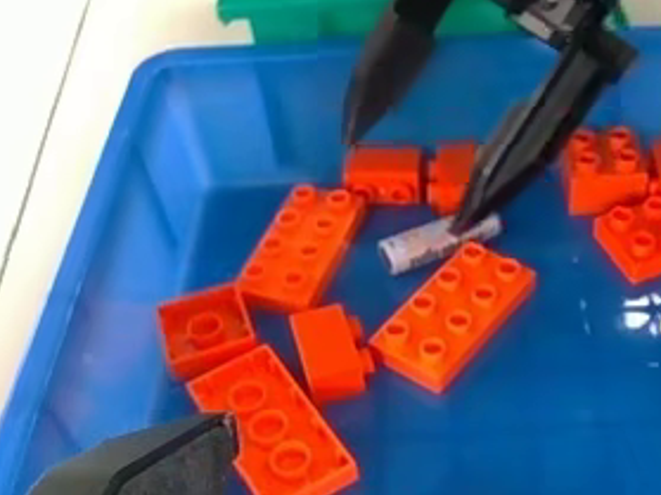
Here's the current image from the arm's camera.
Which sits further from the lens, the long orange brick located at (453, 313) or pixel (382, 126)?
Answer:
It's pixel (382, 126).
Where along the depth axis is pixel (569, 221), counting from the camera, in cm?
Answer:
Estimated at 35.4 centimetres.
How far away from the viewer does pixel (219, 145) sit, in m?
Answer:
0.391 metres from the camera.
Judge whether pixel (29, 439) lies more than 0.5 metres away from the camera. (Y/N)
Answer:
N
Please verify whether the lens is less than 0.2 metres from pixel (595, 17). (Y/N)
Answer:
N
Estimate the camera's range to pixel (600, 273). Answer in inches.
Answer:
I'd say 13.1 inches.
